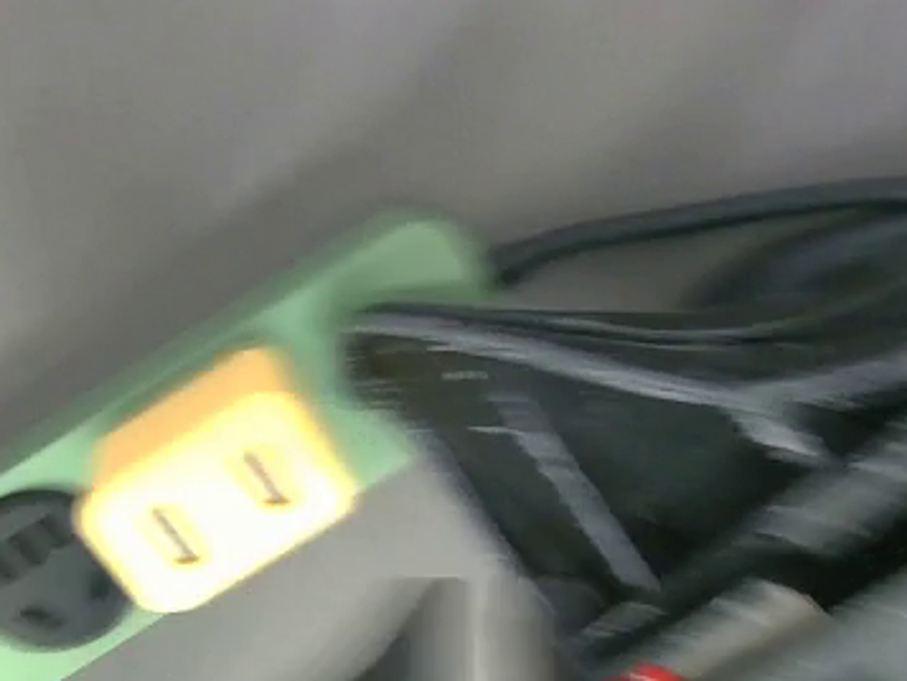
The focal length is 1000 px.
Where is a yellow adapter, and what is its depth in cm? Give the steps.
Location: (222, 473)
Endpoints: (100, 555), (316, 417)
Size in pixels = sqrt((316 - 100)^2 + (555 - 417)^2) = 256 px
Actual size ≈ 4.3 cm
Depth = focal length * actual size / size in pixels = 1000 * 4.3 / 256 = 16.8 cm
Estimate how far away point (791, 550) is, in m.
0.169
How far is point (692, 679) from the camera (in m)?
0.181
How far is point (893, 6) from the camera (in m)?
0.255
